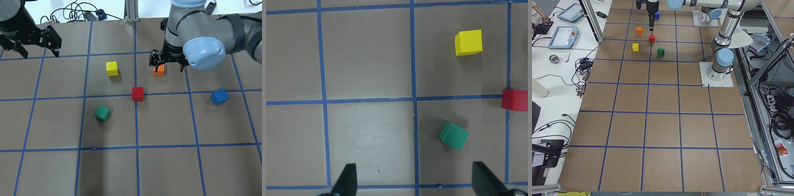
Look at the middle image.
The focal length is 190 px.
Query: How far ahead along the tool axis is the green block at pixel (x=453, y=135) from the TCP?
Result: The green block at pixel (x=453, y=135): 28.7 cm.
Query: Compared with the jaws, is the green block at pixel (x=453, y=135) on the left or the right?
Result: Easy: right.
